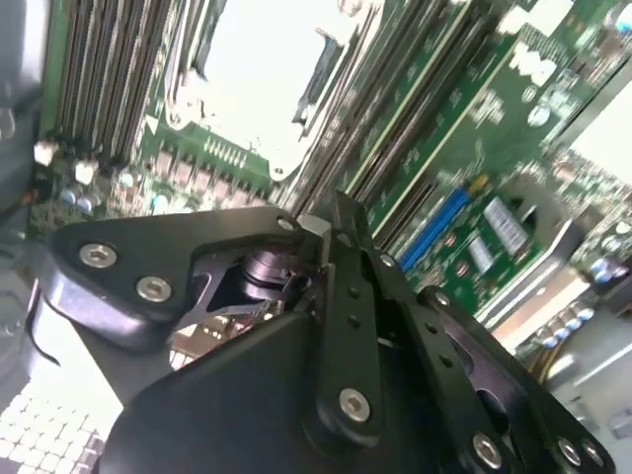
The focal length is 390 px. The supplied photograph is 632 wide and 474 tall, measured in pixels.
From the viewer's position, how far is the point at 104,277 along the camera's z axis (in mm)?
71

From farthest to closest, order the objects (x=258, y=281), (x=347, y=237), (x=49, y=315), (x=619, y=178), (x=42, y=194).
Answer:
1. (x=42, y=194)
2. (x=619, y=178)
3. (x=347, y=237)
4. (x=258, y=281)
5. (x=49, y=315)

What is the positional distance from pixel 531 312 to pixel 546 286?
0.057 ft

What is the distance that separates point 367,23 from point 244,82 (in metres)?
0.06

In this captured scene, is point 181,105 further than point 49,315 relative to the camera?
Yes

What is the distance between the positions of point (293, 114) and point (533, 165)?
0.12 meters

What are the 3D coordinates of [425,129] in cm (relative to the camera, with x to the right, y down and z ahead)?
(5.2, -4.9, 18.2)

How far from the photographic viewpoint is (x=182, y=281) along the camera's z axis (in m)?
0.08

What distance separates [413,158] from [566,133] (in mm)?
69

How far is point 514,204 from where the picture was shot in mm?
161

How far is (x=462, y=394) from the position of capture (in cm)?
7.9

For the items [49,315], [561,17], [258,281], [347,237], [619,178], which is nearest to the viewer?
[49,315]

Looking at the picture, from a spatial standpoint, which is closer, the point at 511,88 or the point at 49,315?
the point at 49,315

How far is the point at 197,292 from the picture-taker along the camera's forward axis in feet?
0.32

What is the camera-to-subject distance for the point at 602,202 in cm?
19.7

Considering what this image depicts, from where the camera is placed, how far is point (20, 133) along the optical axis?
188 millimetres

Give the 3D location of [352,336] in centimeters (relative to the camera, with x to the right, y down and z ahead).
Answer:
(0.8, 2.1, 8.2)

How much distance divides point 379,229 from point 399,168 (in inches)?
1.44

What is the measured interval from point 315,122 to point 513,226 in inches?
3.81

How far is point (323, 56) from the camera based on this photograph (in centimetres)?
16.5

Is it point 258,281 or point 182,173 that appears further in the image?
point 182,173

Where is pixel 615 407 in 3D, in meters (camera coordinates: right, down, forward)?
(0.160, 0.092, 0.206)

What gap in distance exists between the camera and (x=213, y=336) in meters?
0.24
